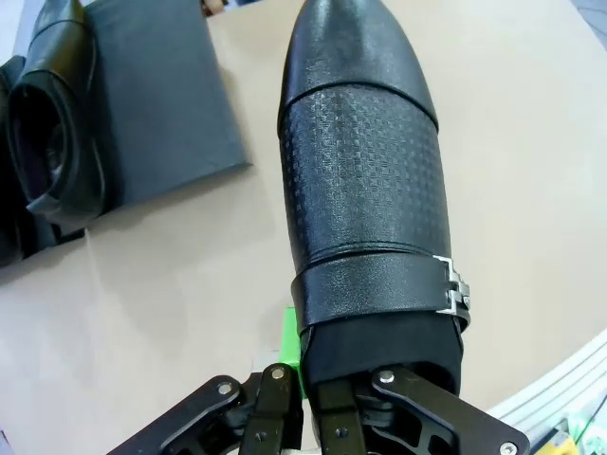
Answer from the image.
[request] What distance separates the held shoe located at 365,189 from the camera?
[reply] ~5 in.
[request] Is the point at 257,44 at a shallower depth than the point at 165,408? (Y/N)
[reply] N.
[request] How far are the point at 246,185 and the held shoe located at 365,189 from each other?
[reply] ~10 in.
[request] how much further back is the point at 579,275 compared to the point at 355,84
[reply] ~8 in.
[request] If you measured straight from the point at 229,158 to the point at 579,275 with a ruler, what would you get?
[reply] ~17 in.
